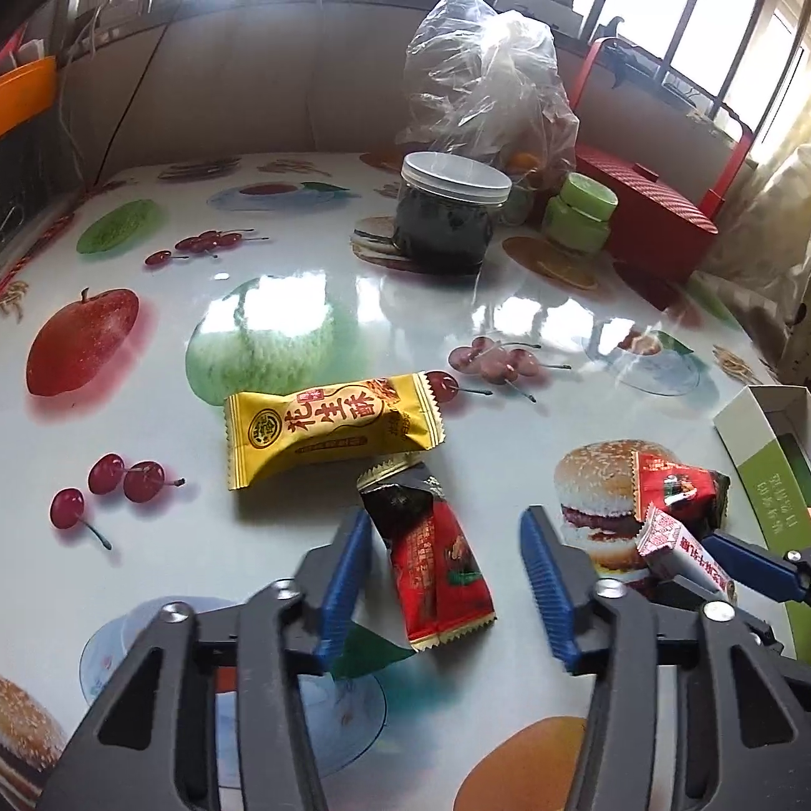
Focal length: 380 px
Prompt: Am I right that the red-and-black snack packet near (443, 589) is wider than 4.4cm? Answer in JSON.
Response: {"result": false}

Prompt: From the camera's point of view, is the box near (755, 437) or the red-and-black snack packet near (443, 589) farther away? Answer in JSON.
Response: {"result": "box"}

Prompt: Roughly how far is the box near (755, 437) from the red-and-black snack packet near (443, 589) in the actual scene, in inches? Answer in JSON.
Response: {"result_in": 8.1}

